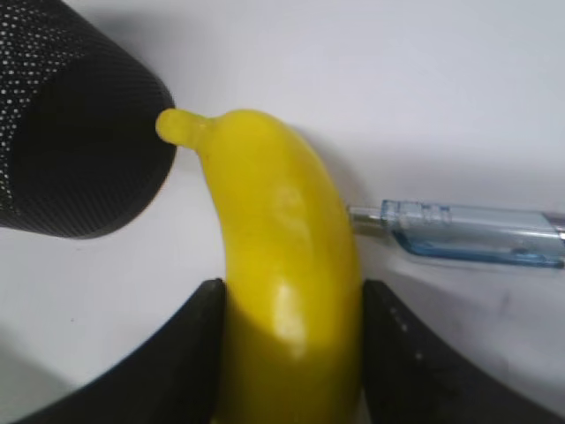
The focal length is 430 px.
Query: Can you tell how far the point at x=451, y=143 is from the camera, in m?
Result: 0.138 m
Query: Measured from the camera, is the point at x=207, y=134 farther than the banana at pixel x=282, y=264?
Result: yes
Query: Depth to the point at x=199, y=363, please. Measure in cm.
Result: 8.9 cm
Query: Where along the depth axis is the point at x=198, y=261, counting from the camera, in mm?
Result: 159 mm
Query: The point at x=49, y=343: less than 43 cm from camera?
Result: yes
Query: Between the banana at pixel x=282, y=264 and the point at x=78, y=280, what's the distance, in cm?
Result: 11.3 cm
